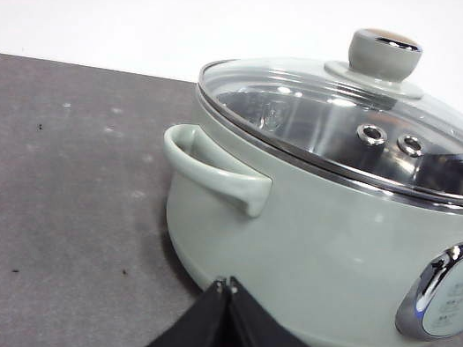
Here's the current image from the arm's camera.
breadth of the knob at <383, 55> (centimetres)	4.4
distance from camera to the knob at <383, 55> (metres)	0.256
